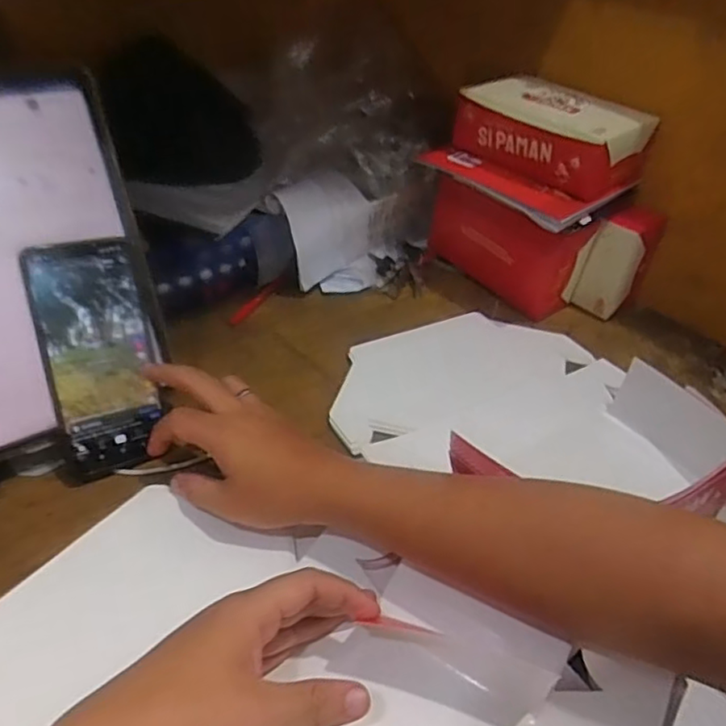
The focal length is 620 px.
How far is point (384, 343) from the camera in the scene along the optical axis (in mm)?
641

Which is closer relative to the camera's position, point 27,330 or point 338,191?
point 27,330

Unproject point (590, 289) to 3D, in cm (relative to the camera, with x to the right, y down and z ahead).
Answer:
(25.6, -8.2, 69.6)

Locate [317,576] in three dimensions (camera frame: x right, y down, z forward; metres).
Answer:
(-0.025, 0.116, 0.336)

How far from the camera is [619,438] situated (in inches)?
21.72

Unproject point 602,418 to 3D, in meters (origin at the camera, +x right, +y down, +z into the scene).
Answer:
(0.221, 0.051, 0.572)

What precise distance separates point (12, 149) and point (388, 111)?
0.402 metres

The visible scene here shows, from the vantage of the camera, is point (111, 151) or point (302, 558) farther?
point (111, 151)

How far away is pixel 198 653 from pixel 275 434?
0.156m

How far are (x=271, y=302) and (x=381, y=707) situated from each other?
435 mm

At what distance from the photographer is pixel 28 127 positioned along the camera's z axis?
43.5 centimetres

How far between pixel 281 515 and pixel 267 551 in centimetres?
4.5

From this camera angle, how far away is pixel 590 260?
2.244 feet

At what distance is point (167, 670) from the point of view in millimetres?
275

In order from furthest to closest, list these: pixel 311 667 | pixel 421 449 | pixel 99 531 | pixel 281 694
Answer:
pixel 421 449 > pixel 99 531 > pixel 311 667 > pixel 281 694

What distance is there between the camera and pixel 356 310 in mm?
702

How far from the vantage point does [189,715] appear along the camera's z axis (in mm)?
261

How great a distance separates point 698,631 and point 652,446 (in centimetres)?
26.6

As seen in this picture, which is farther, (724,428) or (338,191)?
(338,191)

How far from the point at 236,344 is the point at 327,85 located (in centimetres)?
32.7

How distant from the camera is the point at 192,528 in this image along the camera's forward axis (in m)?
0.432

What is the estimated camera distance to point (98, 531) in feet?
1.369

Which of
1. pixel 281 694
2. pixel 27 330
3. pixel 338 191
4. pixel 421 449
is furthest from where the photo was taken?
pixel 338 191
